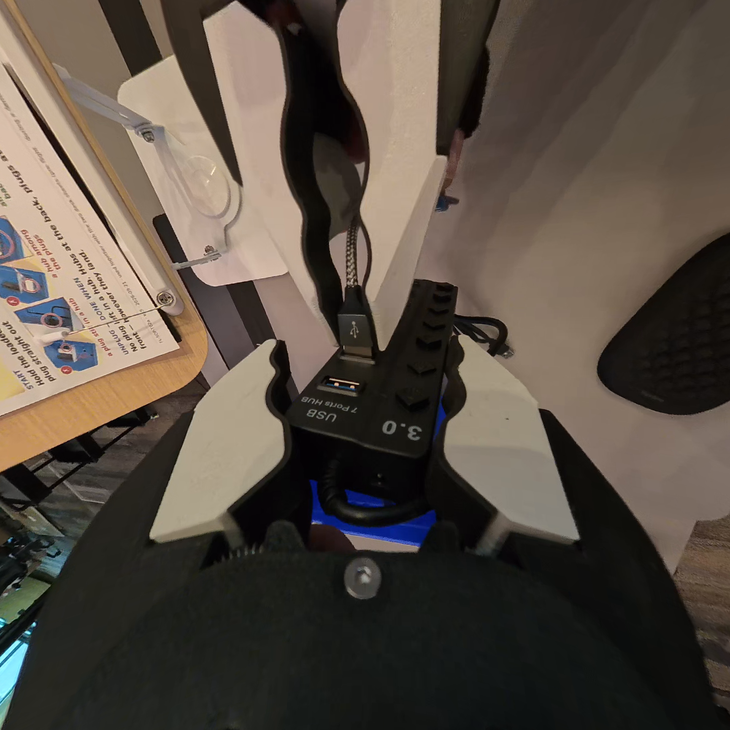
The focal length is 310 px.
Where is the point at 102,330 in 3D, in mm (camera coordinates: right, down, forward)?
(-209, -27, 245)

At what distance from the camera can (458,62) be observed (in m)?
0.071

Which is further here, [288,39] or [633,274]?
[633,274]

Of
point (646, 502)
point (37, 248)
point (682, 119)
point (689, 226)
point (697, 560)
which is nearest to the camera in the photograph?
point (37, 248)

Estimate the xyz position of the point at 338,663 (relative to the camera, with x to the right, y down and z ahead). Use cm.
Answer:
(-0.4, 4.0, 4.1)

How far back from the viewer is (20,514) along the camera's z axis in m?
4.003

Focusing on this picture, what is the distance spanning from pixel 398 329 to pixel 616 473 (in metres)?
0.453

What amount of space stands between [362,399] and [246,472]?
0.138ft

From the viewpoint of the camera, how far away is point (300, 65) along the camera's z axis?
0.087 m

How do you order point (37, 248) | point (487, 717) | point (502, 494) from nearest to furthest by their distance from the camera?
point (487, 717) < point (502, 494) < point (37, 248)

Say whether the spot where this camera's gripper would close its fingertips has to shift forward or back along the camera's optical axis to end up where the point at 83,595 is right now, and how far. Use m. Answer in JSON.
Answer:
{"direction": "back", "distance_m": 0.092}

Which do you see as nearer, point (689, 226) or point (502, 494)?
point (502, 494)

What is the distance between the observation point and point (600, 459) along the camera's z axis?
41.2 cm

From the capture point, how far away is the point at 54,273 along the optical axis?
22.4 centimetres

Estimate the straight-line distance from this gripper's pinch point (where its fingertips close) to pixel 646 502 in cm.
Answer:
52.3

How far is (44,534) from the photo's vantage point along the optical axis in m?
4.471

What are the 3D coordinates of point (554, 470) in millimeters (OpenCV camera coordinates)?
(43, 24, 70)

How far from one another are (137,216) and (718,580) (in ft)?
7.827

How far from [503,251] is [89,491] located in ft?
13.906

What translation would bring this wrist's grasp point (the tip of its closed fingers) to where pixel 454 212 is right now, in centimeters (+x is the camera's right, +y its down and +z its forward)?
(9.1, -14.5, 17.1)

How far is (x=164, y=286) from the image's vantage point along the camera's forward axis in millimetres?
240

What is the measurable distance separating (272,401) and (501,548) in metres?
0.068

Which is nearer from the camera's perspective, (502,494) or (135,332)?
(502,494)

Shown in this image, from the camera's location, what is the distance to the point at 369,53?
0.075m

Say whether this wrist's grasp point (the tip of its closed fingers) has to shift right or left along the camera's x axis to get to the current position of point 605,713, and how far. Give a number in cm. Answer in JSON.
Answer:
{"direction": "right", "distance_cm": 2.9}

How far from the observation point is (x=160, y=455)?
7.4 cm

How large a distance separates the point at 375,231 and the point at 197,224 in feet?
1.313
